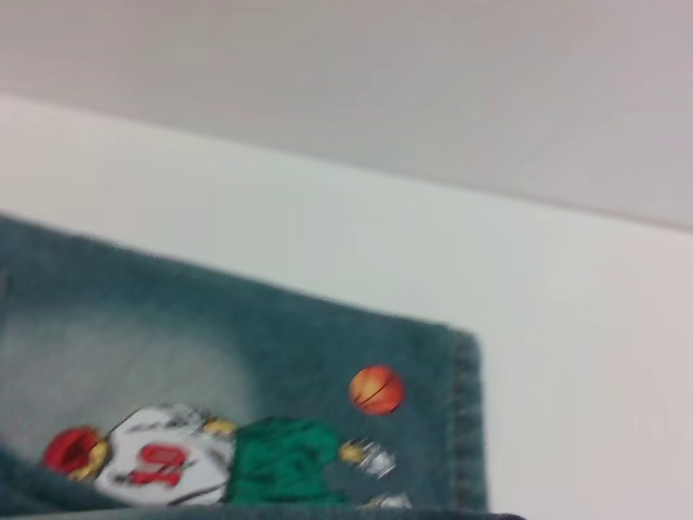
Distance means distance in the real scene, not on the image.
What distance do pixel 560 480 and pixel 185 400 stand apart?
188 millimetres

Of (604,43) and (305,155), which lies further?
(305,155)

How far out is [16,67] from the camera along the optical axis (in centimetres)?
44.6

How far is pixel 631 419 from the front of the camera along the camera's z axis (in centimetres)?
35.6

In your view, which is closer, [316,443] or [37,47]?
[316,443]

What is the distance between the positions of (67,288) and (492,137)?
0.272 m

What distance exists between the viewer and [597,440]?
0.345 metres

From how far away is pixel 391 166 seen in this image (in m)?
0.462

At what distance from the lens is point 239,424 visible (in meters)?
0.319

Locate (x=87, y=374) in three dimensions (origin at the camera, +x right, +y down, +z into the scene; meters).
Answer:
(-0.130, 0.055, 0.323)

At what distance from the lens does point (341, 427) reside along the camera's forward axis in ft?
1.066

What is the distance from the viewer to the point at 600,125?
407 mm

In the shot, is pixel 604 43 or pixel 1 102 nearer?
pixel 604 43

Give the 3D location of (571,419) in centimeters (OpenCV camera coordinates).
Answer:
(11.5, 8.4, 35.0)

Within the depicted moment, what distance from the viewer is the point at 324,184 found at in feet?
1.459

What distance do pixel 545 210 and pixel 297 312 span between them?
0.201m

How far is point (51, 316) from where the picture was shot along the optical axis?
34.1cm

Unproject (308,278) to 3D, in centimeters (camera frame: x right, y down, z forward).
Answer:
(-2.7, 1.0, 38.7)

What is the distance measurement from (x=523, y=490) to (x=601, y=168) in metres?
0.222

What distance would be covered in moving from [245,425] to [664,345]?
0.822 ft

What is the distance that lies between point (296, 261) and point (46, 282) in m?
0.136
